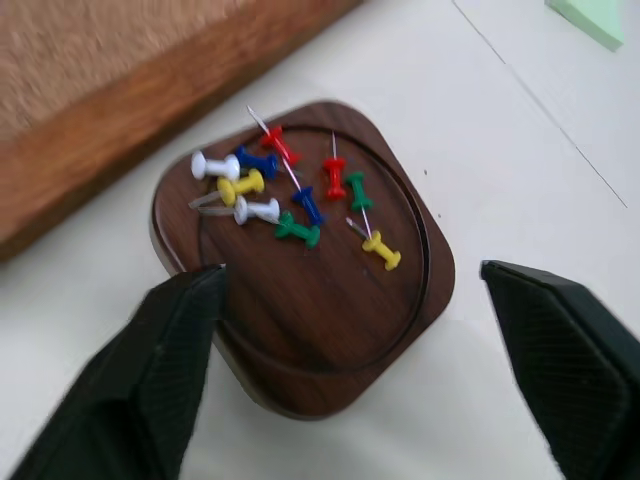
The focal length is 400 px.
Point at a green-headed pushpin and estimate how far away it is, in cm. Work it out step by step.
Position in the image: (287, 227)
Edge pixels: (279, 223), (319, 237)
Span in pixels = sqrt((319 - 279)**2 + (237 - 223)**2) = 42 px
Actual span ~ 1.5 cm
Depth = focal length * actual span / span in pixels = 400 * 1.5 / 42 = 14.3 cm
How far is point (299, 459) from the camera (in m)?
0.121
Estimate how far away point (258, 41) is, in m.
0.139
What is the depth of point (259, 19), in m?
0.141
